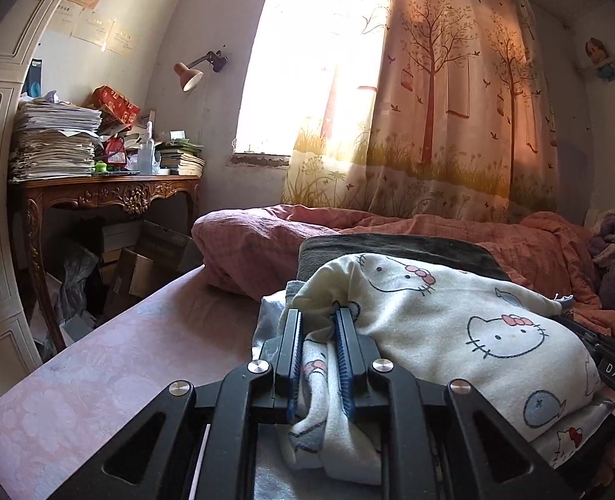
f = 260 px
<question>What is the depth value of the carved wooden desk at column 105, row 188? Tell me briefly.</question>
<answer>Maybe 59.5 cm.</answer>
<question>What is the depth value of the bed at column 116, row 373? Tell me briefly.</question>
<answer>Maybe 21.8 cm.</answer>
<question>What is the depth value of the pink wall lamp at column 187, row 77? Tell me briefly.</question>
<answer>Maybe 87.9 cm.</answer>
<question>What is the depth value of the cat-print pants at column 461, row 330? Tell me briefly.</question>
<answer>Maybe 9.4 cm.</answer>
<question>What is the depth value of pixel column 519, row 198? Tell me briefly.</question>
<answer>Maybe 97.2 cm.</answer>
<question>What is the depth value of pixel column 456, row 338? Tell me briefly.</question>
<answer>Maybe 9.1 cm.</answer>
